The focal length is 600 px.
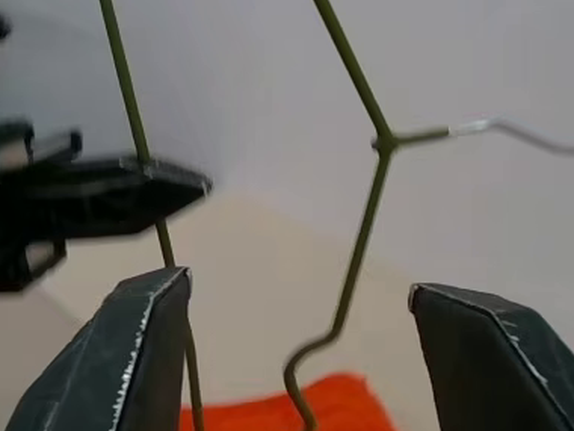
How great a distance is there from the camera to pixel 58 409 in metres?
0.060

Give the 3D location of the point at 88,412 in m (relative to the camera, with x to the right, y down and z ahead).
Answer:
(-0.021, 0.020, 0.059)

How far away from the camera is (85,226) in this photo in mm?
226

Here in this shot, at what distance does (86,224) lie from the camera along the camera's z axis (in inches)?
8.88

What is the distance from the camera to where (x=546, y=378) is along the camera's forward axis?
0.218 feet

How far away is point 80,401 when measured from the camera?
0.197 feet

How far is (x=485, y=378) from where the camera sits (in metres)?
0.076

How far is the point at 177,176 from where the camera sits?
0.221 metres

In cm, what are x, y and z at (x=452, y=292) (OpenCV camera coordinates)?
(2.5, 1.2, 9.2)

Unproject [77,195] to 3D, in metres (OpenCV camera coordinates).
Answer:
(-0.078, -0.008, 0.219)

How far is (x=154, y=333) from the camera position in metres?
0.071

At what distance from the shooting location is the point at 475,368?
7.9cm
